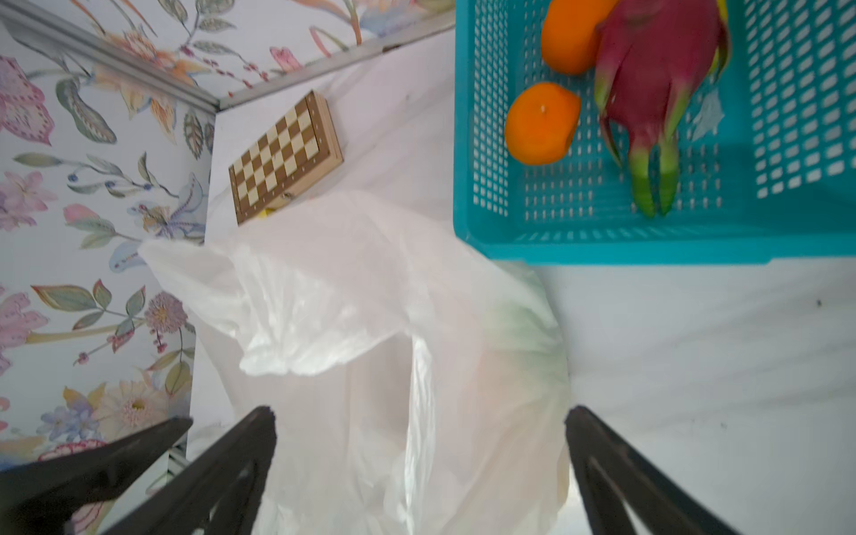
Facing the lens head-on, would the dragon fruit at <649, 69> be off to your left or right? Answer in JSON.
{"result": "left"}

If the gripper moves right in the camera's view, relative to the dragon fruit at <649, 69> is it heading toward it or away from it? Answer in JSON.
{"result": "toward it"}

